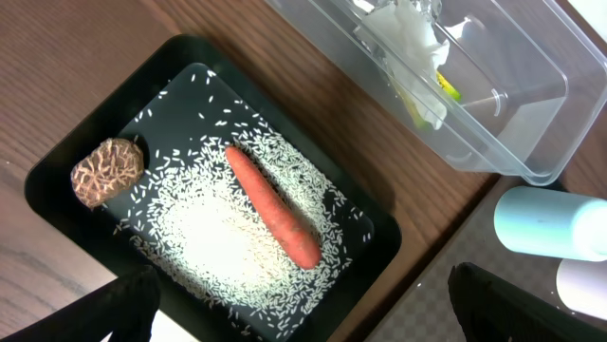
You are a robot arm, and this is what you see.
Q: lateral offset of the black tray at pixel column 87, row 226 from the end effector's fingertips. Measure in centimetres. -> Roughly 18.9 cm to the left for the black tray at pixel column 87, row 226.
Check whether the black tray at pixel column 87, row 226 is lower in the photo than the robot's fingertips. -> No.
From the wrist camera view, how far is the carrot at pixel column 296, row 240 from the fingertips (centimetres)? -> Looks like 18.5 cm.
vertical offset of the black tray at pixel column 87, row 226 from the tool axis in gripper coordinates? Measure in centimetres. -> The gripper's vertical error to the black tray at pixel column 87, row 226, expressed in its own frame, is 8.8 cm down.
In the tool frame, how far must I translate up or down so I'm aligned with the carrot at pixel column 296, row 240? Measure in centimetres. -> The up/down move of the end effector in its own frame that lines it up with the carrot at pixel column 296, row 240 is 10.6 cm down.
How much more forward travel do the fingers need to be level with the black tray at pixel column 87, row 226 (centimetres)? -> 14.7 cm more.
